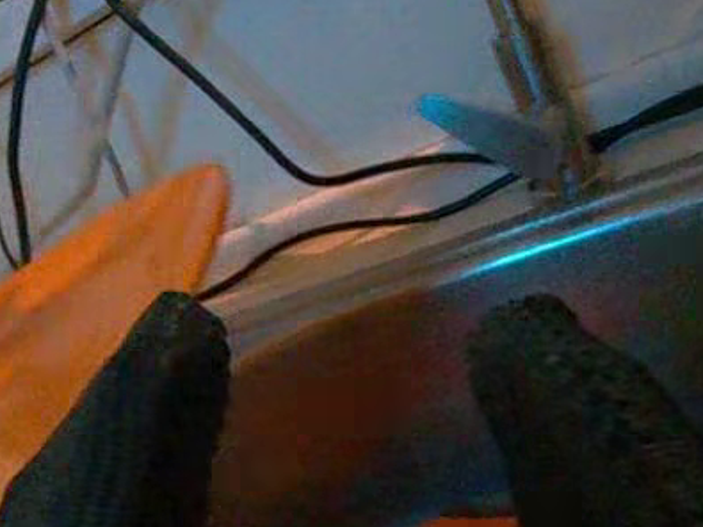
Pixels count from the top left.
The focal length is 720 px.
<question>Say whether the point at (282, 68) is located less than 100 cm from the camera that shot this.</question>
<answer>Yes</answer>
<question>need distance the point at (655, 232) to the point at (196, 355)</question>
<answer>~290 mm</answer>
